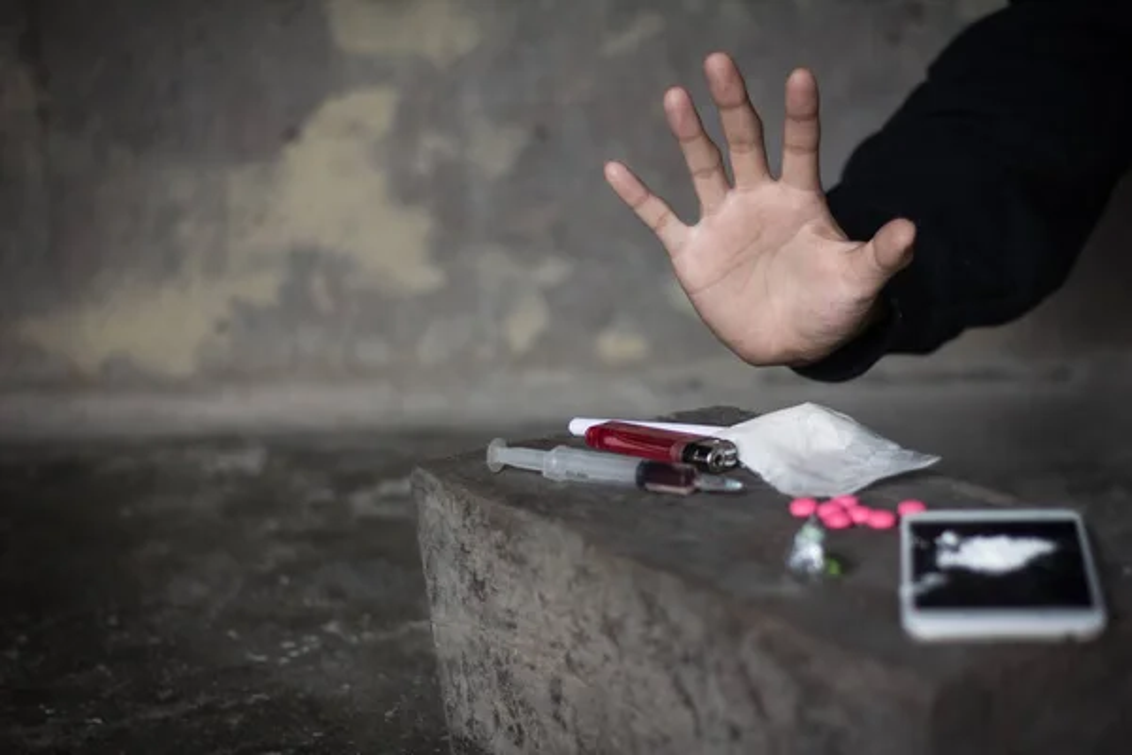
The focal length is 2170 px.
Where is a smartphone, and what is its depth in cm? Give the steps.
Position in the image: (998, 576)
Edge pixels: (900, 569), (1098, 586)
Apparent span = √((1098 - 900)² + (586 - 569)²) = 199 px
Physical span ≈ 7.6 cm
Depth = focal length · physical span / apparent span = 2170 · 7.6 / 199 = 82.9 cm
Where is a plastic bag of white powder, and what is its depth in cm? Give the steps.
Position in the image: (819, 452)
Edge pixels: (714, 433), (934, 463)
Apparent span = √((934 - 714)² + (463 - 433)²) = 222 px
Physical span ≈ 10.1 cm
Depth = focal length · physical span / apparent span = 2170 · 10.1 / 222 = 98.7 cm
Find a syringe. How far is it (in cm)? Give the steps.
Position in the image: (608, 469)
Edge pixels: (487, 453), (742, 487)
Apparent span = √((742 - 487)² + (487 - 453)²) = 257 px
Physical span ≈ 11.6 cm
Depth = focal length · physical span / apparent span = 2170 · 11.6 / 257 = 97.9 cm
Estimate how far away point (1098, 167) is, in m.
1.377
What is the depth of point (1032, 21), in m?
1.418
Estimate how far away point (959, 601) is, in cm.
81.0
